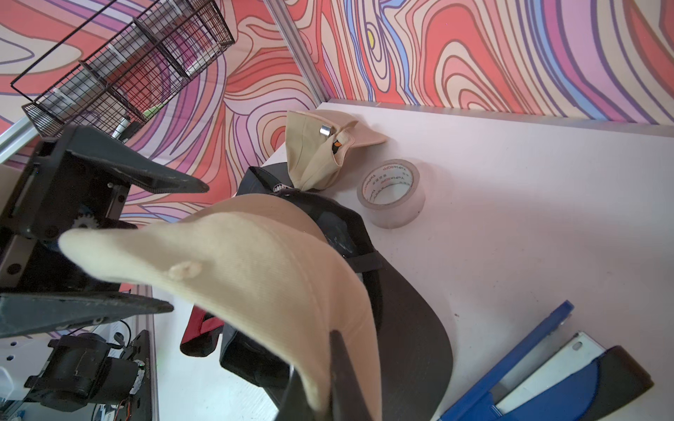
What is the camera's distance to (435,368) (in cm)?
24.0

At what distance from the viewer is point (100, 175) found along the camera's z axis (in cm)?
17.1

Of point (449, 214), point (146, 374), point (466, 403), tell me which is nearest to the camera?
point (466, 403)

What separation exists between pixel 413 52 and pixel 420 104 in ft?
0.349

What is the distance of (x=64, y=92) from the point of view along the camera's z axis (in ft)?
1.506

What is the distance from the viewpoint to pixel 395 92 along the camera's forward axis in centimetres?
56.8

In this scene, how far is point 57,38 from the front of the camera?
0.448m

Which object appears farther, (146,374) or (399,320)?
(146,374)

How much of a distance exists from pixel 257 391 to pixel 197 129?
593 mm

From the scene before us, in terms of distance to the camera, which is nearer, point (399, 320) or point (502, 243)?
point (399, 320)

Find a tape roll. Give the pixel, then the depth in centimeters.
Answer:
[391, 193], 41.6 centimeters

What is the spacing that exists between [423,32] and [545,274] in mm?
407

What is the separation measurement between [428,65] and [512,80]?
0.479 feet

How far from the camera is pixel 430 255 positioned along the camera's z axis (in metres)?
0.322

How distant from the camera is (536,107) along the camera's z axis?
38.0cm

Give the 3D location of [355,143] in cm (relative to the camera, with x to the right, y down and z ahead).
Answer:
(5.4, -11.4, 43.4)

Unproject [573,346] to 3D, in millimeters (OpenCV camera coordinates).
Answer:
(205, 105, 195)

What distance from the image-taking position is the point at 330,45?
617 millimetres
